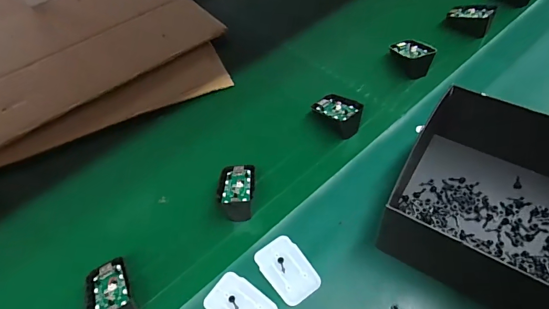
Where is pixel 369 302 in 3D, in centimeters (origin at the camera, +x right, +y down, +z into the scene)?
(9.2, 14.4, 35.5)

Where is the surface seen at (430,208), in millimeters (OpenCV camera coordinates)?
(173, 59, 405)

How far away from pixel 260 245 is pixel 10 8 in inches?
28.52

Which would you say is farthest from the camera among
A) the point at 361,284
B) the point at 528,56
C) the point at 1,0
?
the point at 1,0

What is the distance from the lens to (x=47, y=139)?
52.2 cm

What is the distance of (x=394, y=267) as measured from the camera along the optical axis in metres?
0.371

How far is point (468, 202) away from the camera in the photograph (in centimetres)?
40.5

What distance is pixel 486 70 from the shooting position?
0.540m

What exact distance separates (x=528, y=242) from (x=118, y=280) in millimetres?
422

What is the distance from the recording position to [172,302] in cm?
38.8

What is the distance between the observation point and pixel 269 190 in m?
0.458

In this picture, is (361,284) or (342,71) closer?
(361,284)

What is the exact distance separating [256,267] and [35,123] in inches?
16.00

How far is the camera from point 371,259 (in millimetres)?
379

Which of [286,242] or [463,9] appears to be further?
[463,9]

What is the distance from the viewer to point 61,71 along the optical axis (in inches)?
23.98

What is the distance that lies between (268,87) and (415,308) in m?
0.355

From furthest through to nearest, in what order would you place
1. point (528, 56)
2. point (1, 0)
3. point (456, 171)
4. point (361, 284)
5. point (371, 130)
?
1. point (1, 0)
2. point (528, 56)
3. point (371, 130)
4. point (456, 171)
5. point (361, 284)

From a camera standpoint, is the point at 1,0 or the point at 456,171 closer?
the point at 456,171

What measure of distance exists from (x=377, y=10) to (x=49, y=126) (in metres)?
0.576

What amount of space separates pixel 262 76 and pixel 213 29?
0.502ft

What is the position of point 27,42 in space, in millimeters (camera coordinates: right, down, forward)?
(-477, -217, 716)

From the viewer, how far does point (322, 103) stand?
0.507m
